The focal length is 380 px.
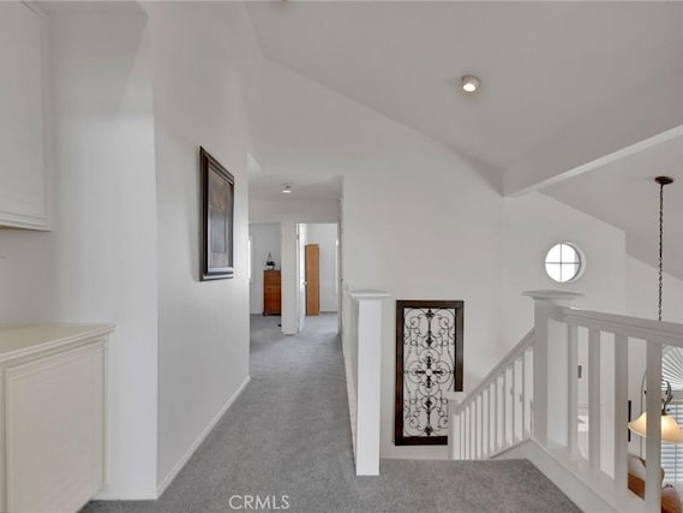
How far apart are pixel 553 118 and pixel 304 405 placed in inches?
121

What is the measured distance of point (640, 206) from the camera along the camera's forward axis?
3.76m

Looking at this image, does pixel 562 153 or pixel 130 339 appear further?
pixel 562 153

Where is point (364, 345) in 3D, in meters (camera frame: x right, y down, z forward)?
(0.12, 0.48, 2.05)

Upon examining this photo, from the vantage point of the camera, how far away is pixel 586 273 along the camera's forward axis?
4.51 metres

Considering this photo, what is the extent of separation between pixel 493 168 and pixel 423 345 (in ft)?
7.58

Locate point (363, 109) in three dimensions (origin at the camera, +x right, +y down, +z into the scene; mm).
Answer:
(256, -1747, 4487)

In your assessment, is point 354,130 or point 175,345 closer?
point 175,345

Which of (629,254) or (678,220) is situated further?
(629,254)

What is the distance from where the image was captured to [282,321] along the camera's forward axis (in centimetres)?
607

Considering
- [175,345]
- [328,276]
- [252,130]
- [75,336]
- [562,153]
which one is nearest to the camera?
[75,336]

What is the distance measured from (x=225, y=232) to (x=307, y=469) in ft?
5.47

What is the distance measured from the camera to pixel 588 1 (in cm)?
203

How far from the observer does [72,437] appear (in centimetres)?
152

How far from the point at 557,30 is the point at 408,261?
2734 millimetres

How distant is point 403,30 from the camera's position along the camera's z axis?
286 centimetres

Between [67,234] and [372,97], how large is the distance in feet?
11.0

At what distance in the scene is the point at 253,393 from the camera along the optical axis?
129 inches

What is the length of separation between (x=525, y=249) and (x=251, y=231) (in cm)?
584

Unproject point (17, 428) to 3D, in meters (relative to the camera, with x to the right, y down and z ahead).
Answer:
(-1.10, 0.58, 1.26)

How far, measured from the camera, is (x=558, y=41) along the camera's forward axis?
2.35 metres

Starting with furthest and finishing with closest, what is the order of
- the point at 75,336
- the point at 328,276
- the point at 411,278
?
the point at 328,276 > the point at 411,278 > the point at 75,336

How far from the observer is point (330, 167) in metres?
4.49
